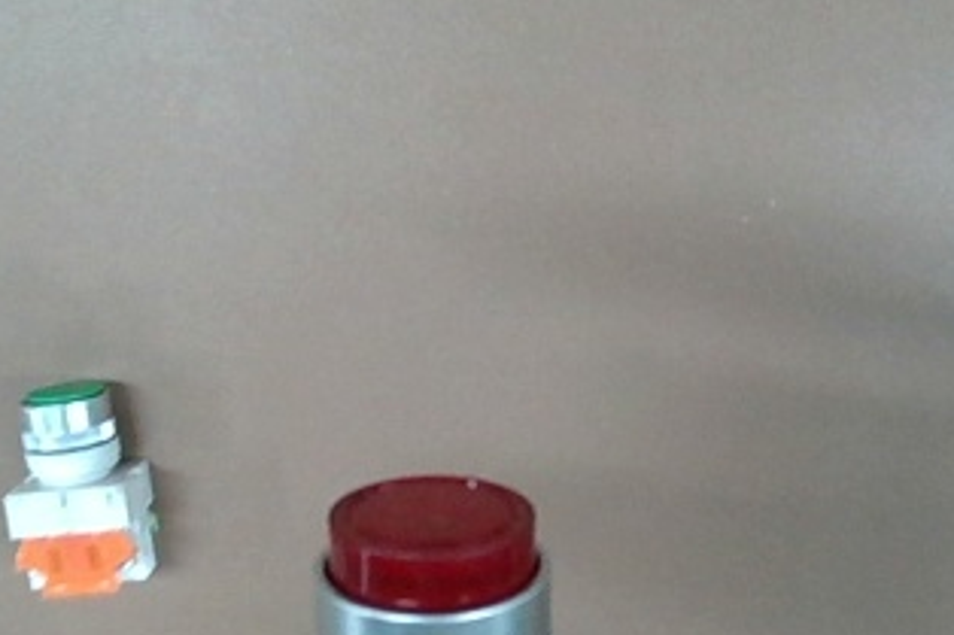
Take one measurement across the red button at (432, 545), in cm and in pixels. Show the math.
True size ≈ 2.2 cm
Edge pixels: (332, 545), (536, 545)
Apparent size = 536 - 332 = 204 px
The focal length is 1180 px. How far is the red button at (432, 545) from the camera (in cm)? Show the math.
Distance from the camera = focal length · true size / apparent size = 1180 · 2.2 / 204 = 12.7 cm
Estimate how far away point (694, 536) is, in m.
0.395
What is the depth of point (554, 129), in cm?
36.5
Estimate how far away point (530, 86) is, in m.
0.362
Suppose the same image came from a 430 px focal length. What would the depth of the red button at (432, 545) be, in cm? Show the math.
Distance from the camera = focal length · true size / apparent size = 430 · 2.2 / 204 = 4.6 cm
